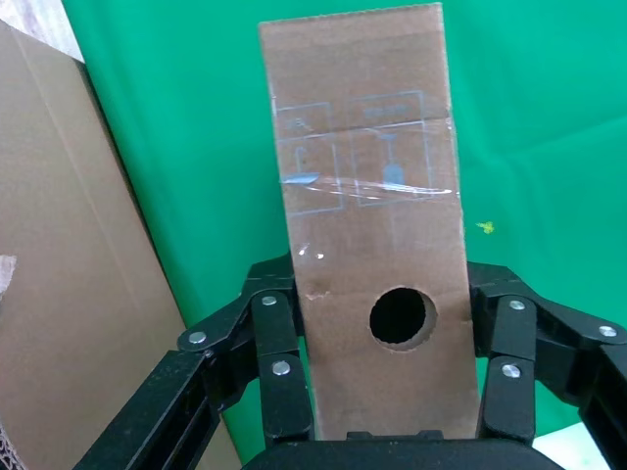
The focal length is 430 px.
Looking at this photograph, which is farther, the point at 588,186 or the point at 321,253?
the point at 588,186

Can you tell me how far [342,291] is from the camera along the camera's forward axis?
5.29 inches

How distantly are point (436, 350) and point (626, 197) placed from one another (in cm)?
33.4

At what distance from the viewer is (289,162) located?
131 millimetres

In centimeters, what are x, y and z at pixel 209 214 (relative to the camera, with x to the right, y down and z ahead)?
(-8.5, -1.7, 35.9)

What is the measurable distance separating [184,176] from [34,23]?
15.2 centimetres

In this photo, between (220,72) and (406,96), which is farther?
(220,72)

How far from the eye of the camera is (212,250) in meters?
0.365

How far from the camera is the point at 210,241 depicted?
1.193 ft

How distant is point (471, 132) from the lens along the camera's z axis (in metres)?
0.348

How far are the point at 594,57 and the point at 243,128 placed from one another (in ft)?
0.963

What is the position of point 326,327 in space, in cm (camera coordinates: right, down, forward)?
(0.4, 3.0, 13.6)

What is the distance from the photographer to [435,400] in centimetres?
13.7

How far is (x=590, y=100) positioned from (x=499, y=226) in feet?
0.423

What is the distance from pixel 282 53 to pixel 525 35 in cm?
29.3

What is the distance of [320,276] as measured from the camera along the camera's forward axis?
134 mm

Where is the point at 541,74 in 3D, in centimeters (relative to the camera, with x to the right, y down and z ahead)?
(18.8, -13.2, 33.8)

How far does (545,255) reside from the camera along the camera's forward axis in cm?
36.9

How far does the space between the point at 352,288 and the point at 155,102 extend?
27.4 centimetres

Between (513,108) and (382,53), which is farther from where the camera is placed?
(513,108)

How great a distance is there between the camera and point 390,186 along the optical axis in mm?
130
